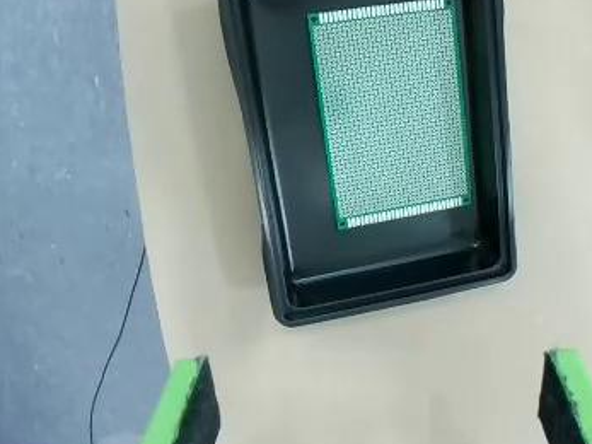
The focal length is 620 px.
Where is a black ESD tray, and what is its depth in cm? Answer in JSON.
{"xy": [328, 272], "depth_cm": 34.7}
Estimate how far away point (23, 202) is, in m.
1.113
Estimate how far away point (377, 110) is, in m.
0.329
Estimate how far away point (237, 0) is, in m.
0.271
